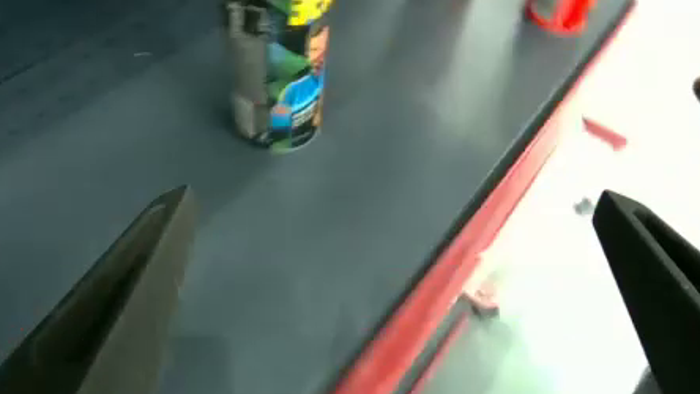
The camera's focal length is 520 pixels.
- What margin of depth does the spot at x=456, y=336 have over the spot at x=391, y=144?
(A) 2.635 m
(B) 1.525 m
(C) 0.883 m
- (C)
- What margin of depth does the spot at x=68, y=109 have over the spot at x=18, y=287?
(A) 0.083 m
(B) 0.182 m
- (A)
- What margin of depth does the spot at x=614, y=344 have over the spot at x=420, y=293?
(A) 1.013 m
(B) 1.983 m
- (A)
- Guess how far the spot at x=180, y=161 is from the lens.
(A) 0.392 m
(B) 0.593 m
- (A)
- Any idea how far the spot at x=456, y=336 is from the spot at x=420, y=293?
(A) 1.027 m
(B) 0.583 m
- (A)
